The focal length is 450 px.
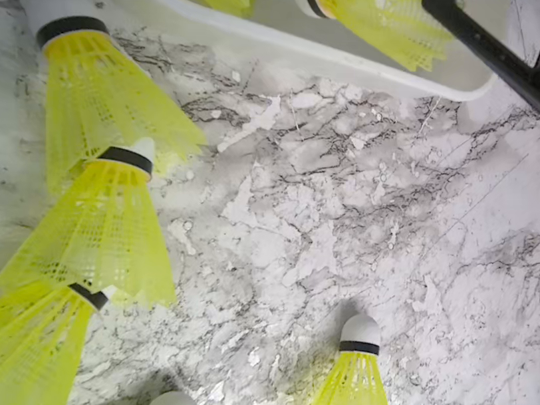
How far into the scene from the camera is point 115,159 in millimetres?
213

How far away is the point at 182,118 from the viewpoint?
21.4 cm

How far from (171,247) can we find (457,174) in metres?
0.22

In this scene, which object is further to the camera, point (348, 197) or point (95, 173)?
point (348, 197)

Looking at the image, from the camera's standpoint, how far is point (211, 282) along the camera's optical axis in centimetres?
26.1

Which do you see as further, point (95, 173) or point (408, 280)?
point (408, 280)

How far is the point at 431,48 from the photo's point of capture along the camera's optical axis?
0.20 meters

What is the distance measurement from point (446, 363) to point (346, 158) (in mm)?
183

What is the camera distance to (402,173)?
0.32 m

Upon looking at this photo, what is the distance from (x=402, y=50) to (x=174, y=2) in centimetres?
9.5

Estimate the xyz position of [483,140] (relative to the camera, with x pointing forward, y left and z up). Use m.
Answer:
(0.351, -0.183, 0.050)

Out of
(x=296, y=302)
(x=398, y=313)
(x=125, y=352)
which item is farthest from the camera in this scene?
(x=398, y=313)

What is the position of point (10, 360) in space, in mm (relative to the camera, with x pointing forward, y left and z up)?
(187, 87, -53)

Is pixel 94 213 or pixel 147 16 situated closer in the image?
pixel 94 213

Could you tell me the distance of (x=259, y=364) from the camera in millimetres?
273

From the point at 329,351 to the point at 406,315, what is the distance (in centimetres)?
6.9

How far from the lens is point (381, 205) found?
308mm

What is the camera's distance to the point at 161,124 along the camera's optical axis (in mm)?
210

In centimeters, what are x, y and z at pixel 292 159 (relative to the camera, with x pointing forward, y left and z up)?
(27.9, -1.7, 2.4)

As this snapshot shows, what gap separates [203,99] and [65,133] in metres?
0.07

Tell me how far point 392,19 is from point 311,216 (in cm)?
12.8

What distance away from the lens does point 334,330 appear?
0.29 m

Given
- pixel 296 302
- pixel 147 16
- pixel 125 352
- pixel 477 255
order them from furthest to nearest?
pixel 477 255
pixel 296 302
pixel 125 352
pixel 147 16
